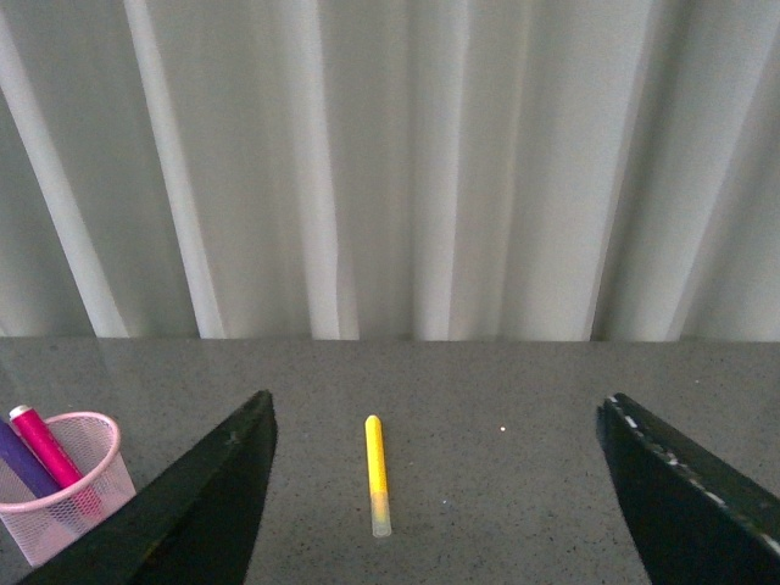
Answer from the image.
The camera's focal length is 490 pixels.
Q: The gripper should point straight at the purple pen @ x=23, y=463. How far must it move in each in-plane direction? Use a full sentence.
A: Depth aside, aligning with the purple pen @ x=23, y=463 needs a move of 268 mm to the left and 202 mm down.
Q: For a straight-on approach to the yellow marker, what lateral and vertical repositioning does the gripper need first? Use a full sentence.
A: To face the yellow marker head-on, the hand should translate 21 mm to the left and 283 mm down.
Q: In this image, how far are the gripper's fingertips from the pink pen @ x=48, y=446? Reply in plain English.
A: Straight-line range from the fingertips to the pink pen @ x=48, y=446: 373 mm.
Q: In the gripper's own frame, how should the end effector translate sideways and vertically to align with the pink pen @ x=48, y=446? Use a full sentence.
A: The sideways and vertical offset from the gripper's axis to the pink pen @ x=48, y=446 is 261 mm to the left and 202 mm down.
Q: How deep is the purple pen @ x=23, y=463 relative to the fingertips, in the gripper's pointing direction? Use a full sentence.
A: The axial distance from the jaws to the purple pen @ x=23, y=463 is 159 mm.
